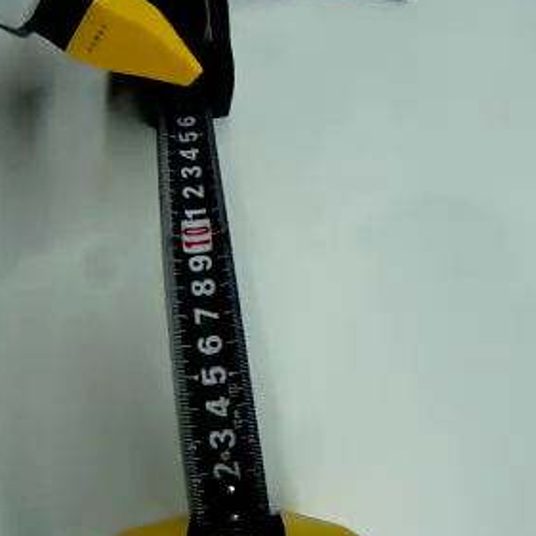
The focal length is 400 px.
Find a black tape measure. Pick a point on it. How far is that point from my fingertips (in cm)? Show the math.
Where the fingertips would meet: pixel (247, 512), depth ≈ 12.5 cm
Black tape measure: pixel (220, 437), depth ≈ 11.5 cm
Forward = object depth - fingertip depth = 11.5 - 12.5 = -1.0 cm
Right of the fingertips ≈ -0.8 cm
Down from the fingertips ≈ -3.0 cm
Total distance = √(forward² + right² + down²) = √((-1.0)² + (-0.8)² + (-3.0)²) = 3.3 cm
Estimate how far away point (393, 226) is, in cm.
14.6
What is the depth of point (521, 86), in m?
0.167
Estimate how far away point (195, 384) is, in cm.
12.0
